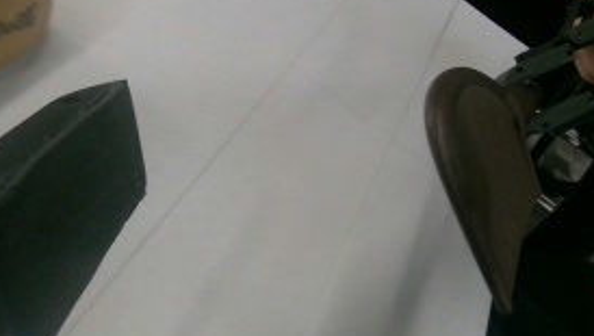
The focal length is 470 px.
[request] am i right that the spot at column 521, row 148 is further from camera than the spot at column 412, row 278
A. Yes
B. No
[reply] B
[request] The spot at column 202, row 131 and the spot at column 274, row 44: which is further from the camera?
A. the spot at column 274, row 44
B. the spot at column 202, row 131
[reply] A
[request] Can you tell how far the spot at column 252, row 194 is from the camera?
A. 158 mm
B. 278 mm
C. 51 mm
D. 90 mm
[reply] B
[request] If I'm looking through this camera, how far away is the spot at column 278, row 172?
A. 292 mm
B. 532 mm
[reply] A
[request] distance from camera to the spot at column 37, row 27?
A. 116 mm
B. 253 mm
[reply] B
[request] What is the distance between the spot at column 521, row 148 and the spot at column 278, row 172, measured point to point?
A. 160 mm
B. 242 mm
[reply] A
